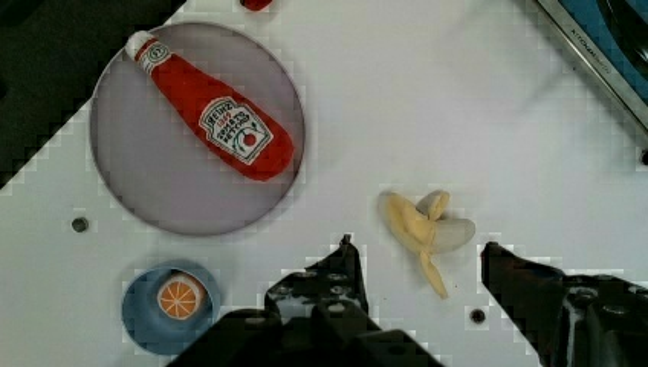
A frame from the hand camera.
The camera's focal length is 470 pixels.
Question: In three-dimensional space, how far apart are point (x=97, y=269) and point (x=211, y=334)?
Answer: 55.2 centimeters

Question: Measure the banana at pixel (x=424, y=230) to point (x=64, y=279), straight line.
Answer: 44.0 centimeters

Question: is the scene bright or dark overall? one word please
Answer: bright

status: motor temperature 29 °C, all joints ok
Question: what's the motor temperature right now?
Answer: 29 °c

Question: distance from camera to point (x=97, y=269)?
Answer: 57.7 centimeters

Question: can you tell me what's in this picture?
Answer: it's a view of a white table with some toy-like food, a round plate and a small blue bowl, with black gripper parts at the bottom edge.

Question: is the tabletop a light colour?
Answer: yes, the tabletop is white.

